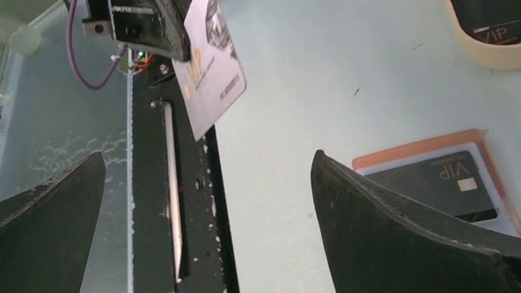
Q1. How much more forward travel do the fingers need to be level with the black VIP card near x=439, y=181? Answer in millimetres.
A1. 68 millimetres

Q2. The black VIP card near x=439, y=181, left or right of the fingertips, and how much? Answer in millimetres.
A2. 184 millimetres to the right

